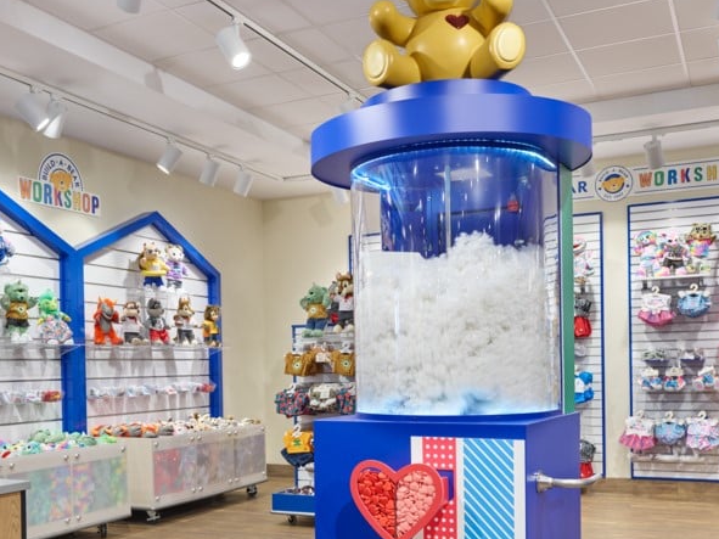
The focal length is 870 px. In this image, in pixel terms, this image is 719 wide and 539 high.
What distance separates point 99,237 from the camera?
6832 millimetres

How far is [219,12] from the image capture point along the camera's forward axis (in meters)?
4.82

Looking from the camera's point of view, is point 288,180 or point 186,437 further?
point 288,180

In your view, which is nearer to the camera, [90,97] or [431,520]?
[431,520]

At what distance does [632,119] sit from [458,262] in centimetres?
383

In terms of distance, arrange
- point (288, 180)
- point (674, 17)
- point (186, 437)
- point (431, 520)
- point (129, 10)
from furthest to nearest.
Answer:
1. point (288, 180)
2. point (186, 437)
3. point (674, 17)
4. point (129, 10)
5. point (431, 520)

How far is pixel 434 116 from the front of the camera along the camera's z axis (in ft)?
10.7

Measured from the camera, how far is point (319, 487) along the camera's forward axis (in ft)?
12.1

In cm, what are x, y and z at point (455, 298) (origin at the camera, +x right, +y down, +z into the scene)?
(37, 11, 338)

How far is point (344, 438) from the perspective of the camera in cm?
359

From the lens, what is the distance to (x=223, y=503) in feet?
23.9

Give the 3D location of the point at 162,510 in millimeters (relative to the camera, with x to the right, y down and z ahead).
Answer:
(-1603, 1960, 6896)

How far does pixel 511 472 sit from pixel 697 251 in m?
4.77

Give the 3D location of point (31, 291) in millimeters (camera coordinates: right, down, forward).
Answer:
(-2401, 159, 6202)

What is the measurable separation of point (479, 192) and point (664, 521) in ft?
13.3

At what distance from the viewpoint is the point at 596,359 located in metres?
7.83

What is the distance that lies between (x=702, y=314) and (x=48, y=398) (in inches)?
209

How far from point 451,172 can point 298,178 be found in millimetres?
5102

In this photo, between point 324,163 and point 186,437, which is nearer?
point 324,163

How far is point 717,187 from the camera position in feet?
24.7

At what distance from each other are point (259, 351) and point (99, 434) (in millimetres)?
2984

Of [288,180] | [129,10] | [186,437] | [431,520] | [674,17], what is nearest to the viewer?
[431,520]

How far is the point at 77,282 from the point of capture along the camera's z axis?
21.4 ft
